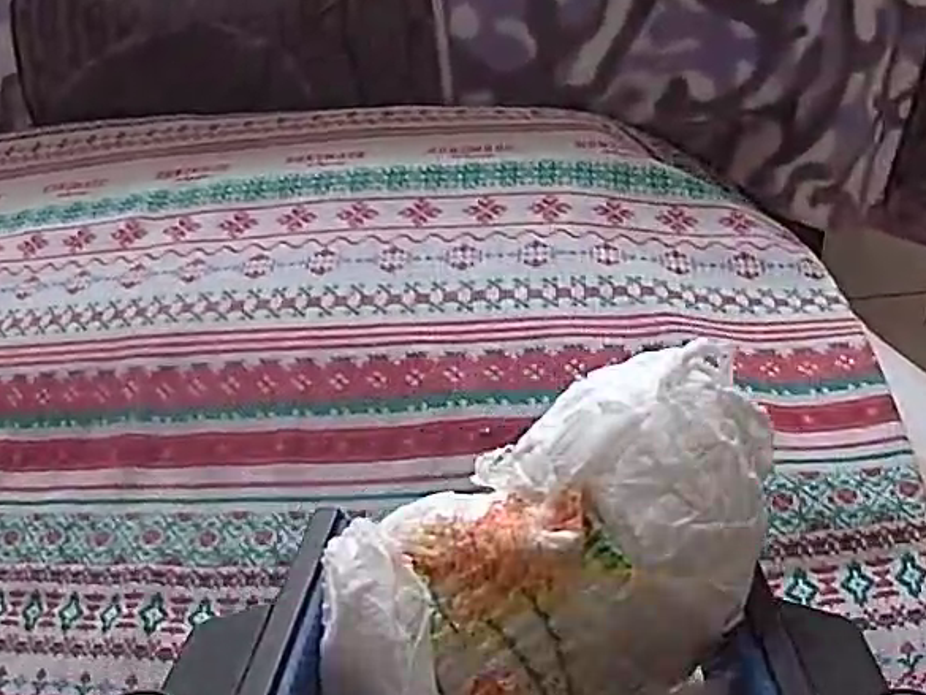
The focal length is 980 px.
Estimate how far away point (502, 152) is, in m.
0.458
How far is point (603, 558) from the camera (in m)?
0.091
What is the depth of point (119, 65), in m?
0.518
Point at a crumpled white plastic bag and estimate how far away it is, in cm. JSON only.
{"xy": [556, 610], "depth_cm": 8.9}
